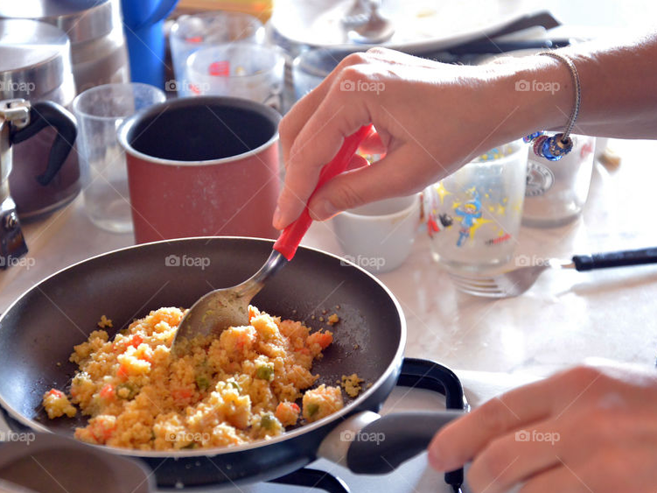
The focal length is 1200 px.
Is the glass jar near (x=478, y=215)'s width under 0.05 meters?
[A] Yes [B] No
Answer: B
Okay, and how long is the plastic cup near (x=108, y=150)?
[A] 0.223 meters [B] 0.156 meters [C] 0.317 meters [D] 0.110 meters
Answer: D
Work out how long the glass jar near (x=478, y=215) is.
[A] 0.191 meters [B] 0.105 meters
Answer: B
Do you know how wide the red mug near (x=202, y=168) is?
[A] 0.103 meters [B] 0.157 meters
Answer: A
What is the direct line distance between the food in pan near (x=195, y=384) and the glass jar near (x=478, y=215)?
[A] 0.129 meters [B] 0.064 meters [C] 0.516 meters [D] 0.258 meters
Answer: D
